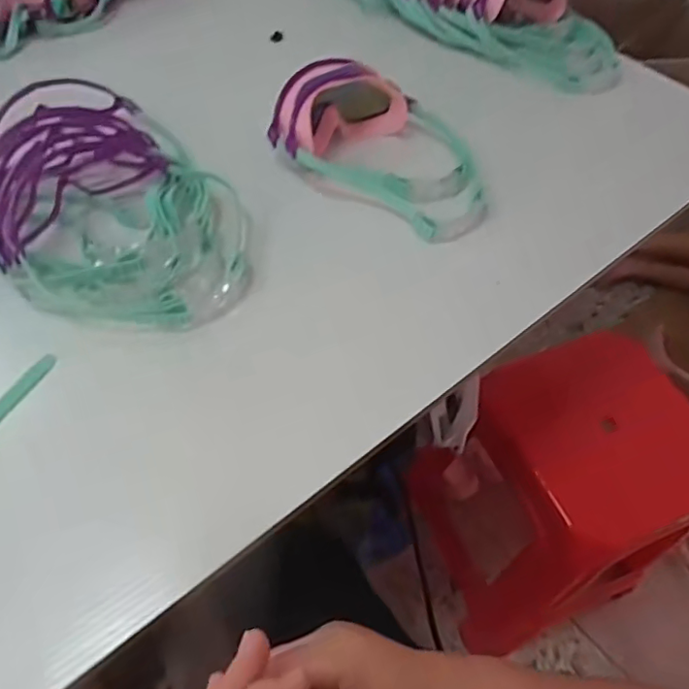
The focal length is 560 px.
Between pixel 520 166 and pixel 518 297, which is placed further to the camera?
pixel 518 297

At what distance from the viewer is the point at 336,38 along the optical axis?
0.81 meters

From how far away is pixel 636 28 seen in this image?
1598mm

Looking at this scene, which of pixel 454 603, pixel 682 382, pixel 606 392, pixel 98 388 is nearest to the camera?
pixel 606 392

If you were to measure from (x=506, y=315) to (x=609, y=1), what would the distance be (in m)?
1.24

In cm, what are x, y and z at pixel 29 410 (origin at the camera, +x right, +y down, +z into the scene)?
(-44.6, 9.4, 79.0)

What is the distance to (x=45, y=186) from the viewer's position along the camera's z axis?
0.49m

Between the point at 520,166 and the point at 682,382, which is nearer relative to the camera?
the point at 520,166

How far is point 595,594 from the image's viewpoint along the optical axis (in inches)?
41.17

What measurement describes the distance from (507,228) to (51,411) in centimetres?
80.4

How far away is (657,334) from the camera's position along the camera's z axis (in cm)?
130.2

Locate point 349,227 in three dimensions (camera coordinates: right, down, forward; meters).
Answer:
(0.009, -0.204, 0.971)

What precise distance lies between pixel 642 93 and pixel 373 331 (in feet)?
1.75

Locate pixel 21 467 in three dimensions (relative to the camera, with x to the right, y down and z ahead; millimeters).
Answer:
(-456, 173, 788)

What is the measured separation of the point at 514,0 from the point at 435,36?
140 millimetres

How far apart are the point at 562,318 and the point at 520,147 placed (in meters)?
0.63

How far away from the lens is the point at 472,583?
1007mm

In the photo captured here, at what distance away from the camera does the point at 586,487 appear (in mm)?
786

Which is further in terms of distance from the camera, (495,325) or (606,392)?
(495,325)

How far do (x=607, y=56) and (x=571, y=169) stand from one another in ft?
0.72

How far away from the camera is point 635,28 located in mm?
1600

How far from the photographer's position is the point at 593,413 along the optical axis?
0.79m

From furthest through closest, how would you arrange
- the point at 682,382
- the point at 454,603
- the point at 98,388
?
the point at 682,382
the point at 454,603
the point at 98,388
